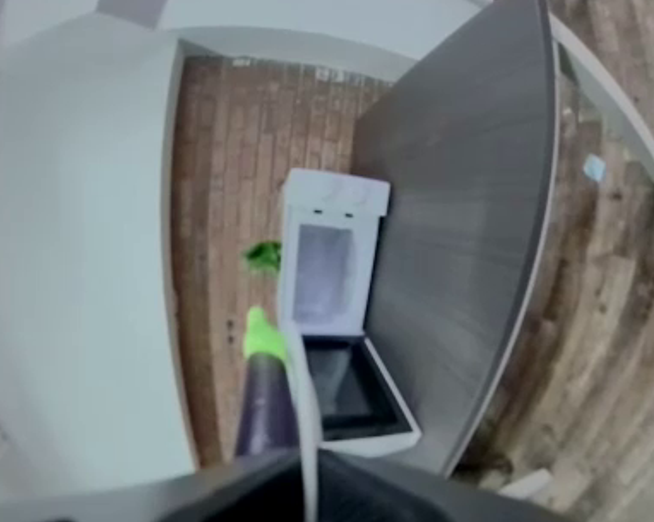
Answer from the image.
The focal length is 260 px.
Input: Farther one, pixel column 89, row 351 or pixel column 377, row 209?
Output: pixel column 89, row 351
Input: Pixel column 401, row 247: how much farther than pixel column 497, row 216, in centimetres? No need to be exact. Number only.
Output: 25
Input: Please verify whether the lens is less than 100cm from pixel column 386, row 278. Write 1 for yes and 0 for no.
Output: 1
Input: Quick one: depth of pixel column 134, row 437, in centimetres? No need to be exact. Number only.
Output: 83
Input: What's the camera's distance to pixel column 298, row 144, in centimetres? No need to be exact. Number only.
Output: 98
